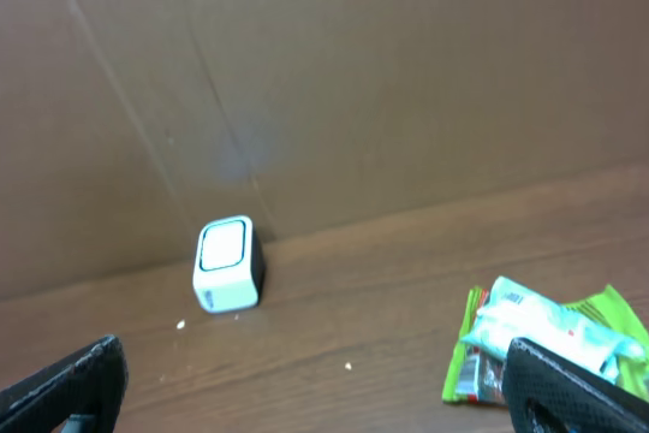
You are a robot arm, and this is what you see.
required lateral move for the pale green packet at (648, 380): Right
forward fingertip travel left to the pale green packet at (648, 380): 0.160 m
